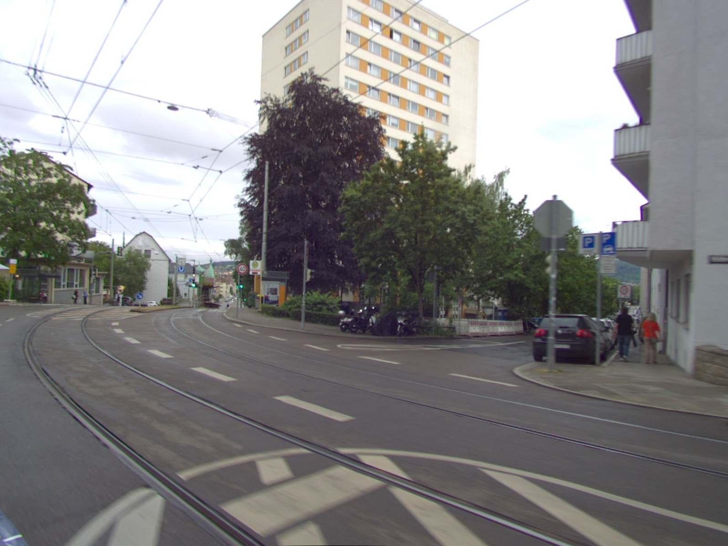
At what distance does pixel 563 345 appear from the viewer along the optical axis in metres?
13.7

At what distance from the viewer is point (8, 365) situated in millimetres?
7699

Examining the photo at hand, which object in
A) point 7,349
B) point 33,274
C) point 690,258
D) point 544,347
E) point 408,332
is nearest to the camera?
point 7,349

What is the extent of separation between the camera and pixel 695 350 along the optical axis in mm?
10330

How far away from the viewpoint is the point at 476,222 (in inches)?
847

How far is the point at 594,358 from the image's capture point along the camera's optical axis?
1370 cm

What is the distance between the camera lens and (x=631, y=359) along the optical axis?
14875mm

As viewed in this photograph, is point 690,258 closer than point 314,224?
Yes

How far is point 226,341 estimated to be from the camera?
13.4 m

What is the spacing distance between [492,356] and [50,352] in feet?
39.4

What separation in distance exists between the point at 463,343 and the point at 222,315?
13505mm

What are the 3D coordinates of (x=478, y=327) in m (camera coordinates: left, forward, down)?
(-7.18, 29.11, 3.34)

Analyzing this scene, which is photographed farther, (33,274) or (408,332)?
(33,274)

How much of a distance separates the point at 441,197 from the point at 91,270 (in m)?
46.9

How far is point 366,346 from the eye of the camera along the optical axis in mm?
14534

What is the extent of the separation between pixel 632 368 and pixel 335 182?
101 feet

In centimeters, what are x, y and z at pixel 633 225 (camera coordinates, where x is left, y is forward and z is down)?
(-802, 1408, -139)

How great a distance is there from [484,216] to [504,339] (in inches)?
233

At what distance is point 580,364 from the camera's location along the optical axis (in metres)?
12.6

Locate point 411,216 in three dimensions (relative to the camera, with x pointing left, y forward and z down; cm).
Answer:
(-217, 2123, -253)

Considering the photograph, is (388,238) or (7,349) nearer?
(7,349)

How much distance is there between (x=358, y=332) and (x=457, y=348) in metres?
6.01

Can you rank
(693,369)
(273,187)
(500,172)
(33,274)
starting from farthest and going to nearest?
(500,172) → (33,274) → (273,187) → (693,369)
